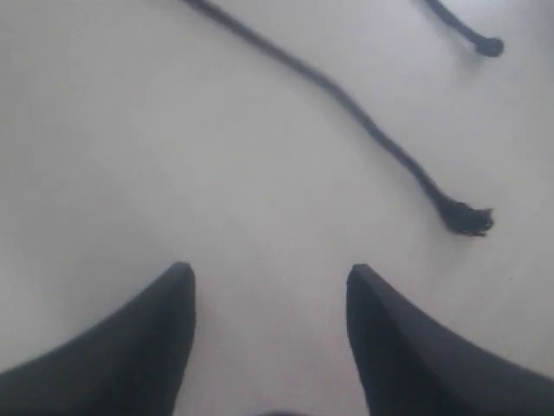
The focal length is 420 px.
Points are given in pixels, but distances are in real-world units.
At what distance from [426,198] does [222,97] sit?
0.147 m

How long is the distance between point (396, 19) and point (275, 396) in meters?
0.272

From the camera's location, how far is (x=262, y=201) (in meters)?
0.237

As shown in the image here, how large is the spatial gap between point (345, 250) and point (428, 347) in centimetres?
17.2

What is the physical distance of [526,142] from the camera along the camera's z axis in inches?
13.27

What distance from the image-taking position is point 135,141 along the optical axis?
222 mm

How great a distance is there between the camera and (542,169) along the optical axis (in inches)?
13.15

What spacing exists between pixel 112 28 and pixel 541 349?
12.98 inches

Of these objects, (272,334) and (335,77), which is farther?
(335,77)

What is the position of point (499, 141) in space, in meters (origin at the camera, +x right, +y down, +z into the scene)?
(0.170, -0.036, 0.326)

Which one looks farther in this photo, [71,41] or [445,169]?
[445,169]

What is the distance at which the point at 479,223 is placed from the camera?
0.945ft

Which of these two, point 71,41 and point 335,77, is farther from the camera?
point 335,77

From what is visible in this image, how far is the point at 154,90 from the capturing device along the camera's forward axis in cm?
23.4

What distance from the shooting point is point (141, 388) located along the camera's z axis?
7.5 centimetres

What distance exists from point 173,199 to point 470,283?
193 millimetres

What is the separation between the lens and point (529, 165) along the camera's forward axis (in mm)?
330

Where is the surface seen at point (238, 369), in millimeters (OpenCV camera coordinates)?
(-18, 87, 206)

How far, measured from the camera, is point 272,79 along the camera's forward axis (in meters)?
0.265

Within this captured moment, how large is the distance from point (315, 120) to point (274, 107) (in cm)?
2.7

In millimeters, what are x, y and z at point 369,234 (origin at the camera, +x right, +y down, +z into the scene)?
(56, 27, 256)
